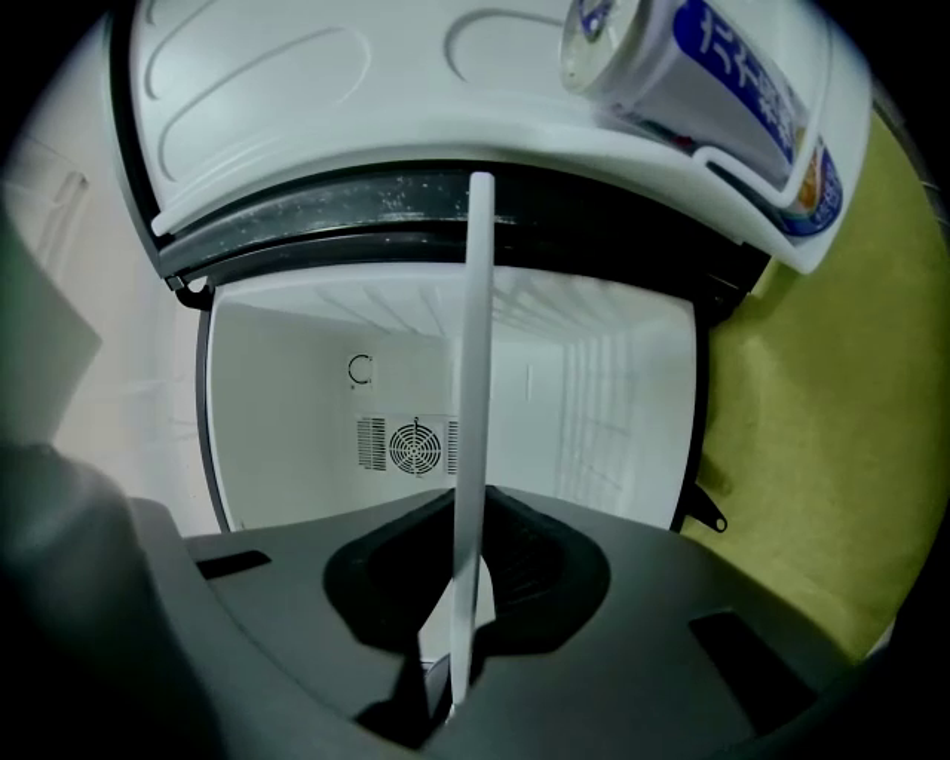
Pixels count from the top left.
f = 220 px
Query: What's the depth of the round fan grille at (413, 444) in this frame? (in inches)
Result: About 13 in
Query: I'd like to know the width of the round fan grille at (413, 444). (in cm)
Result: About 8 cm
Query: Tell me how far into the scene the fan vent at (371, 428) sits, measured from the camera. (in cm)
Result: About 34 cm
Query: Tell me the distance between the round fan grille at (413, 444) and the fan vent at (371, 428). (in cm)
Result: About 7 cm
